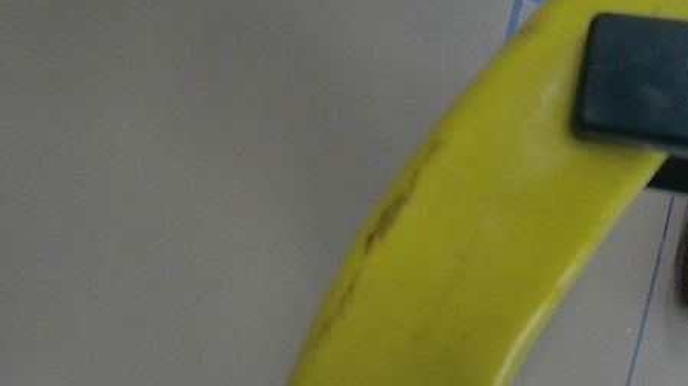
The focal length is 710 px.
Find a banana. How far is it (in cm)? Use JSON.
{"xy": [454, 278], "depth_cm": 11.8}
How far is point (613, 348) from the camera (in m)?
0.769
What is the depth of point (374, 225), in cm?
12.5
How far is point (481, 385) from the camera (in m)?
0.114
